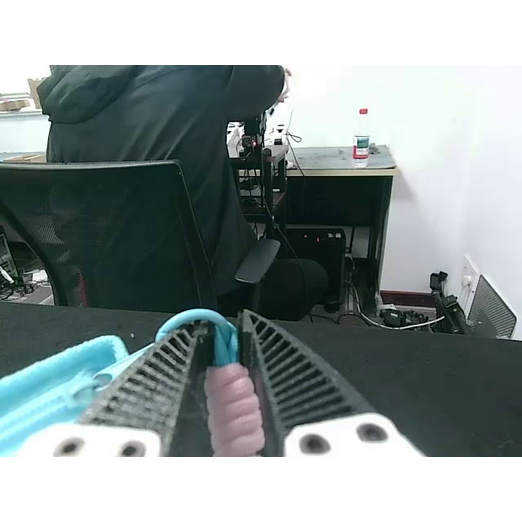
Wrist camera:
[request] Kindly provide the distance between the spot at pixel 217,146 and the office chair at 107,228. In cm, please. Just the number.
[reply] 25.7
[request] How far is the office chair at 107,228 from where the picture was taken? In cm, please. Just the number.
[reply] 68.3
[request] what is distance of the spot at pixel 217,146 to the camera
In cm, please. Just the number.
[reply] 70.2
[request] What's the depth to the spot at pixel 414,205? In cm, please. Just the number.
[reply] 146.0
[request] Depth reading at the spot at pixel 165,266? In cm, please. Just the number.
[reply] 72.4
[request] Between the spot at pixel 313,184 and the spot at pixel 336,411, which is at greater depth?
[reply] spot at pixel 313,184
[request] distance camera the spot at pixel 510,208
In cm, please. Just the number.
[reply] 99.8
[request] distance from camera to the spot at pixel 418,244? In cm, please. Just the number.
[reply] 151.3
